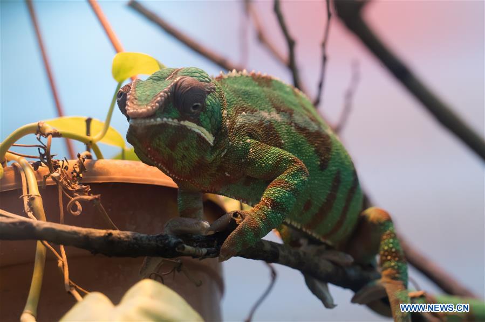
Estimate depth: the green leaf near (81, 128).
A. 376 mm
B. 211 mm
A
